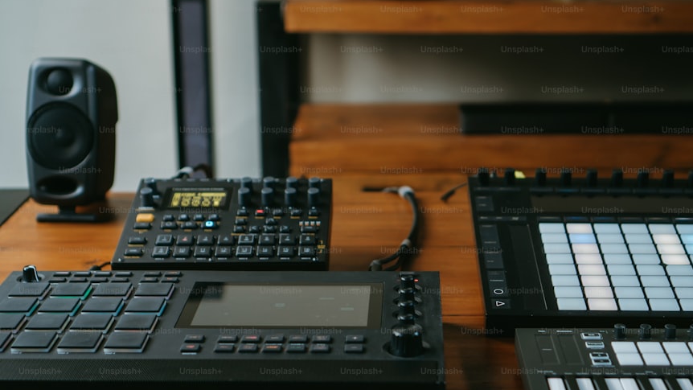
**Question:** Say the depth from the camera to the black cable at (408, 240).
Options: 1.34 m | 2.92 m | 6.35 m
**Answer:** 1.34 m

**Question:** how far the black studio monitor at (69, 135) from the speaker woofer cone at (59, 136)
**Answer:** 0.01 m

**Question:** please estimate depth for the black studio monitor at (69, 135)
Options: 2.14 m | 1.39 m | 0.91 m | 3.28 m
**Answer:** 1.39 m

